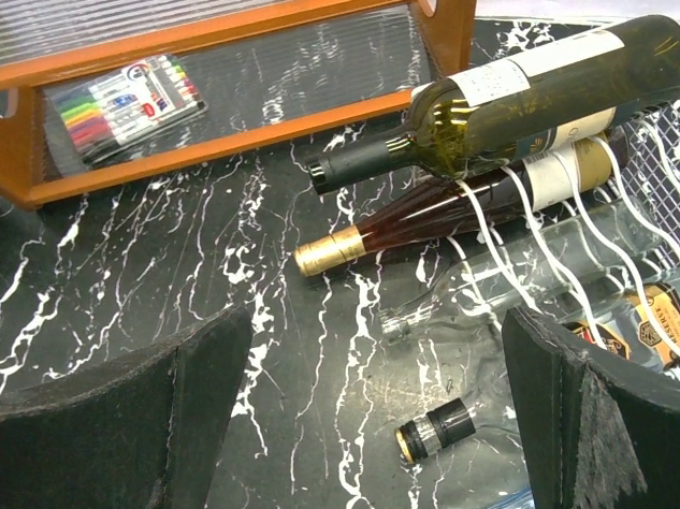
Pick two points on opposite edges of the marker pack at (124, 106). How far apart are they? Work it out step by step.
Actual size: about 14.0 cm
Opposite edges: (69, 133), (188, 77)
Size in the image = sqrt((188 - 69)^2 + (133 - 77)^2) = 132 px
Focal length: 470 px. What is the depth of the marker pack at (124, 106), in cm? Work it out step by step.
Distance = focal length * actual size / size in the image = 470 * 14.0 / 132 = 49.8 cm
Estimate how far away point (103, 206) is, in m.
0.496
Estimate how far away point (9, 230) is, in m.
0.486
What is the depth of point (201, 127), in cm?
53.5
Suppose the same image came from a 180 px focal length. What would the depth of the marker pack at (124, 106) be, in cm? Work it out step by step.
Distance = focal length * actual size / size in the image = 180 * 14.0 / 132 = 19.1 cm
